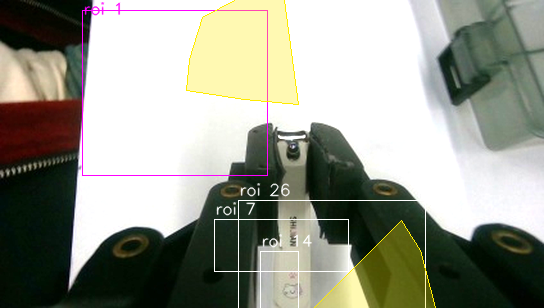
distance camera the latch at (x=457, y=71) 126 mm
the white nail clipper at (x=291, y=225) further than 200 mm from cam No
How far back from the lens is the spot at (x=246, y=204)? 67 mm
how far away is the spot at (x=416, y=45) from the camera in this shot 147 mm
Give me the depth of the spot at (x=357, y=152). 139 mm
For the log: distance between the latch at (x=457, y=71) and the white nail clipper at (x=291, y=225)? 104 mm
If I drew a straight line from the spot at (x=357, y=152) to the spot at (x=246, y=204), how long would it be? 88 mm
